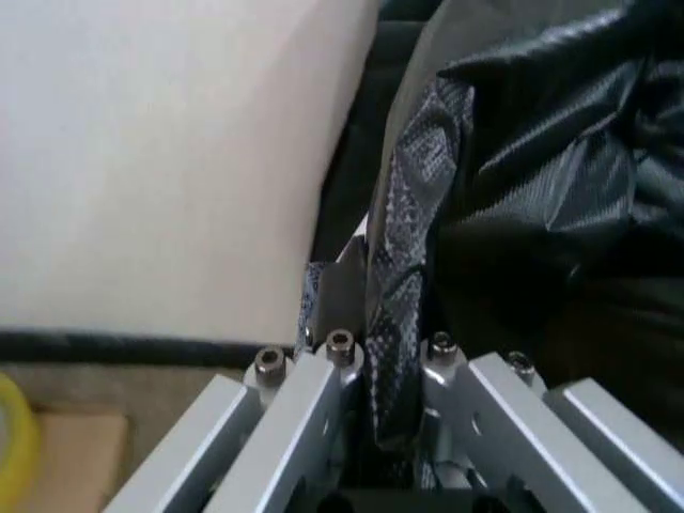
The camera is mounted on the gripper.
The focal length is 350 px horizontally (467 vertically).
<question>The point at <346, 346> — depth in centimeters?</question>
<answer>9.5</answer>
<question>I want the one farther from the camera, the point at <344, 363> or the point at <78, 80>.</question>
<answer>point at <78, 80></answer>
<question>For this image, determine the depth of the point at <51, 219>. Measure in centimeters.</question>
<answer>35.3</answer>
<question>What distance is the point at <277, 30> from the camera at in centimeters?</question>
<answer>28.2</answer>
<question>So how far away from us is the point at <327, 174> in this picture in centimeters?</question>
<answer>31.0</answer>
<question>What's the camera depth reading for the point at <391, 35> in centimeters?</question>
<answer>23.4</answer>
